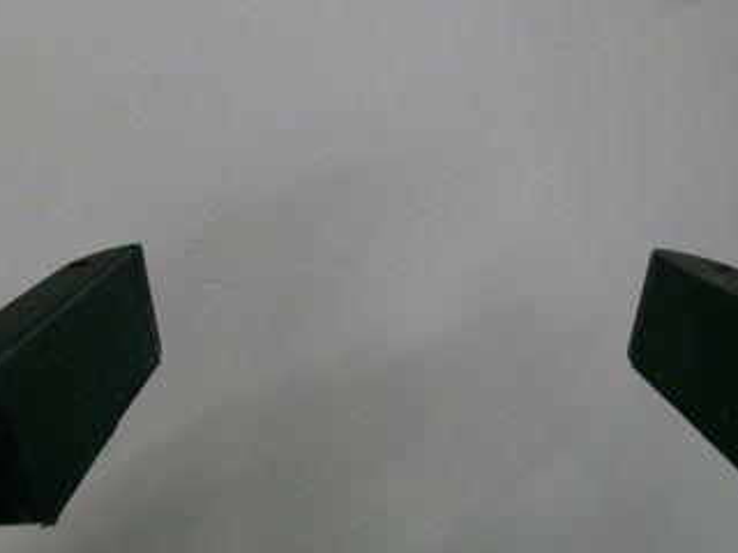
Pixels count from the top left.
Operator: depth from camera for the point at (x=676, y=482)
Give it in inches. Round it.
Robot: 5 inches.
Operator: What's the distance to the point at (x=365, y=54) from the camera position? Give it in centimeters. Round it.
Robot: 20 centimeters.
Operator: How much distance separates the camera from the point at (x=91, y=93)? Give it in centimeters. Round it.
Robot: 18 centimeters.
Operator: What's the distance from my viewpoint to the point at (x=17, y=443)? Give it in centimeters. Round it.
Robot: 6 centimeters.
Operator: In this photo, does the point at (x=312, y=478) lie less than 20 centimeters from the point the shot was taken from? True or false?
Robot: True.
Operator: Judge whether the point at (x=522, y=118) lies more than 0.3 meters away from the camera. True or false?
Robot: False.
